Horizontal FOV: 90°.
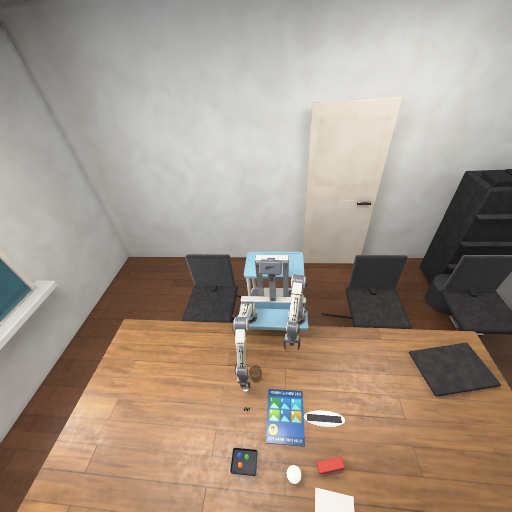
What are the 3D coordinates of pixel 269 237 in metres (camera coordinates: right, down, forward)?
(0.196, -0.269, 3.707)

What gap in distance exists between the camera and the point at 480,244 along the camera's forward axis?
8.781 feet

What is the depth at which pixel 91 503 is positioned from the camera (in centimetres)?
143.3

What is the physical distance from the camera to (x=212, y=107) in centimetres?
264.3

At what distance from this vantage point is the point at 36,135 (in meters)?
2.67

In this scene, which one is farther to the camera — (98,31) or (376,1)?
(98,31)

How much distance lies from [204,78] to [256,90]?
516 mm

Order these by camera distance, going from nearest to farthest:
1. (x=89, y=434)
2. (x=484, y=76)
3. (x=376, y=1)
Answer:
(x=89, y=434)
(x=376, y=1)
(x=484, y=76)

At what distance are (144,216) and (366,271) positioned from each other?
301.0cm

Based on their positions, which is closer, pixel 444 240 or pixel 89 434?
pixel 89 434

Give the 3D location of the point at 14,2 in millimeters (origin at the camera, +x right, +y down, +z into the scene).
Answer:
(-2116, -2221, 2234)

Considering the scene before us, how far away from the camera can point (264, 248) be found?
385.5 cm

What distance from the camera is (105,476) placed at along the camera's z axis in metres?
1.52

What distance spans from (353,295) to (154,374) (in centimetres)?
198.6

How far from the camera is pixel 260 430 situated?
5.358 feet

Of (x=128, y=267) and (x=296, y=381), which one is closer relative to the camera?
(x=296, y=381)

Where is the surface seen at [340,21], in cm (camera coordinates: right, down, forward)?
(70.5, -195.7, 212.7)

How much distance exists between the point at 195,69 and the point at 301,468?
3.27m

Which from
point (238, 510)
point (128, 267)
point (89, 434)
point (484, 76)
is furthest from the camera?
point (128, 267)

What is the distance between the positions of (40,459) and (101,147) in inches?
124.95

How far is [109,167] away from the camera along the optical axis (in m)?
3.20

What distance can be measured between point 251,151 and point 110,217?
2317 millimetres

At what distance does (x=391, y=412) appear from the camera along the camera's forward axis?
165.3 centimetres
